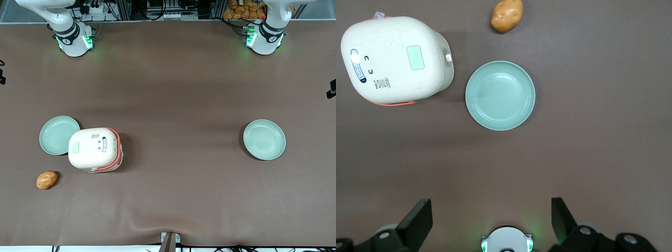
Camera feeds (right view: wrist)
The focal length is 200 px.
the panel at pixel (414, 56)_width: 2.5 centimeters
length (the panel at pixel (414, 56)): 4.4 centimeters
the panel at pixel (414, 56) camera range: 38.7 centimeters
